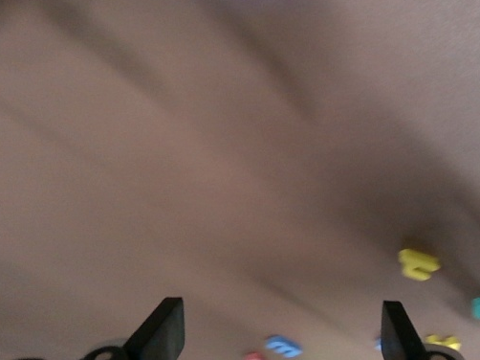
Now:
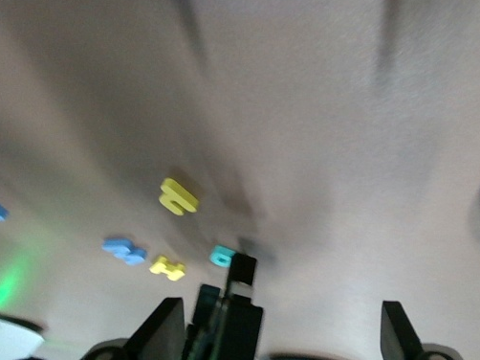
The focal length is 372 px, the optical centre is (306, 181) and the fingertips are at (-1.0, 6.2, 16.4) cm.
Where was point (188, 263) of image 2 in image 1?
[459, 331]
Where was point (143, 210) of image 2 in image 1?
[398, 288]
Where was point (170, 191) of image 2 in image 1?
[409, 260]
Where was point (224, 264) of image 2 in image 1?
out of view
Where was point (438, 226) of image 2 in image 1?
out of view
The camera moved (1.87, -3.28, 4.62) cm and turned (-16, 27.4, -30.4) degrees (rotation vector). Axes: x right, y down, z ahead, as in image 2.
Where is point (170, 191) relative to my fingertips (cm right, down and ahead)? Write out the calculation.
In image 1: (409, 260)
Lens distortion: small
With the camera's turn undone = (409, 260) rotated by (16, -27.4, 30.4) degrees = (208, 151)
Disparity in y = 151 - 191 = -40 px
Pixels from centre = 151 - 181 = -30 px
Depth = (focal length · move down - pixels from centre · move ahead) / disparity = (372 · (-3.28) - (-30) · 4.62) / (-40) = (-1220.16 - (-138.6)) / (-40) = -1081.56 / (-40) = 27.0 cm
Right of the camera = (x - centre x) · depth / focal length = (170 - 306) · 27.0 / 372 = -9.9 cm
Down from the camera = (y - centre y) · depth / focal length = (191 - 181) · 27.0 / 372 = 0.7 cm
From the fingertips = (right, down, depth) - fingertips = (-9.9, 0.7, 27.0) - (-1.0, 6.2, 16.4) = (-8.9, -5.5, 10.6) cm
Between the fingers? no
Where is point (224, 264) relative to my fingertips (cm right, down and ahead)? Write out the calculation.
In image 1: out of view, so can't triangulate
Depth by eye ≈ 35.7 cm
Right of the camera = (x - centre x) · depth / focal length = (224 - 306) · 35.7 / 372 = -7.9 cm
Down from the camera = (y - centre y) · depth / focal length = (264 - 181) · 35.7 / 372 = 8.0 cm
From the fingertips = (right, down, depth) - fingertips = (-7.9, 8.0, 35.7) - (-1.0, 6.2, 16.4) = (-6.9, 1.8, 19.3) cm
Between the fingers? no
